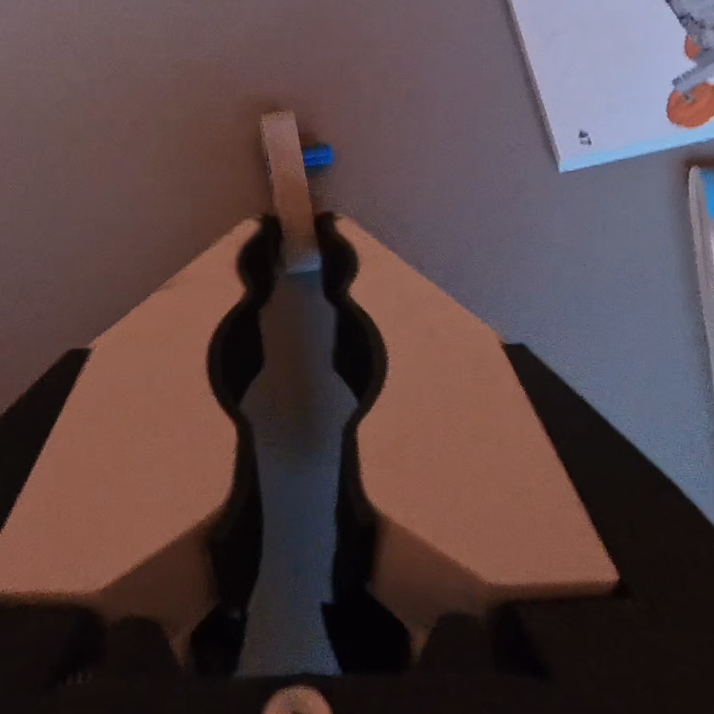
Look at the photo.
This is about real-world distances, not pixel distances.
point (691, 483) distance from point (91, 363): 15 cm
lens-to-point (523, 567) distance: 7 cm
point (5, 215)/point (698, 460) farther from lens: point (698, 460)
point (256, 366) distance from viewpoint: 11 cm
nearest pick (point (91, 363), point (260, 445)): point (91, 363)
Euclidean distance point (523, 567) to point (698, 460): 12 cm
